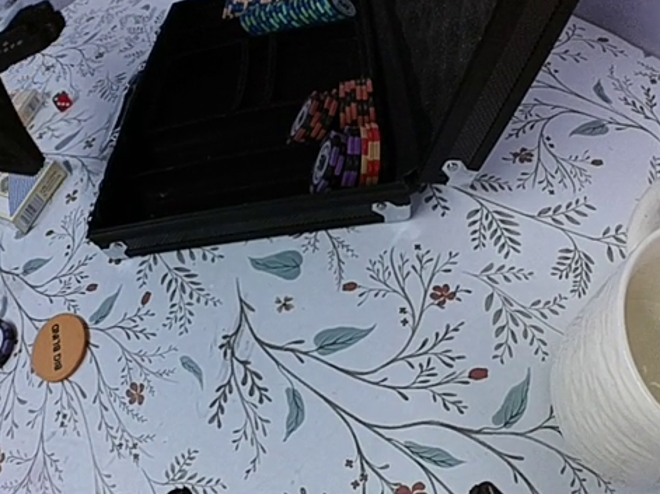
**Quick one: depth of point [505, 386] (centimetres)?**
22 cm

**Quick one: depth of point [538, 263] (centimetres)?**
25 cm

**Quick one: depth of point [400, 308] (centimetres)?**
25 cm

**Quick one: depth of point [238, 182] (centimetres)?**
31 cm

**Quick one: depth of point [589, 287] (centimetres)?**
23 cm

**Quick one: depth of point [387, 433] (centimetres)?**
22 cm

